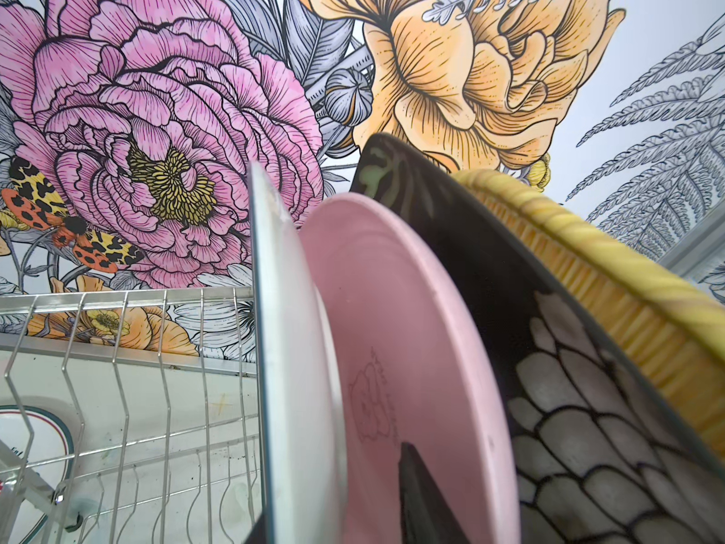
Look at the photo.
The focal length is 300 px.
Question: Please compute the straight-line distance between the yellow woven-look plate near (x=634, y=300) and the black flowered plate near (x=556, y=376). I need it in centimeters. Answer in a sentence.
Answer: The black flowered plate near (x=556, y=376) lies at a distance from the yellow woven-look plate near (x=634, y=300) of about 3.5 cm.

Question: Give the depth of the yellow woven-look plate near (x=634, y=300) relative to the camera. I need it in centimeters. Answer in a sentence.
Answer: The estimated depth of the yellow woven-look plate near (x=634, y=300) from the camera is 9.6 cm.

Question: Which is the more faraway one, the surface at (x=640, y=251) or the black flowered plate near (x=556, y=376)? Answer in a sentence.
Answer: Between the surface at (x=640, y=251) and the black flowered plate near (x=556, y=376), the object deeper in the scene is the surface at (x=640, y=251).

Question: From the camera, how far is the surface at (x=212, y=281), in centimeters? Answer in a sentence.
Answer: Along the camera's viewing axis, the surface at (x=212, y=281) is 44.0 cm out.

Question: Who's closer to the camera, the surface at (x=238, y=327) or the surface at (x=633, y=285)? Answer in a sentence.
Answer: Looking at the surface at (x=238, y=327) and the surface at (x=633, y=285), the camera sits closer to the surface at (x=633, y=285).

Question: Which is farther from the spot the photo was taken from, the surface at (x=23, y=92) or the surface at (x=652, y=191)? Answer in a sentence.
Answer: Looking at the surface at (x=23, y=92) and the surface at (x=652, y=191), the one further back is the surface at (x=652, y=191).

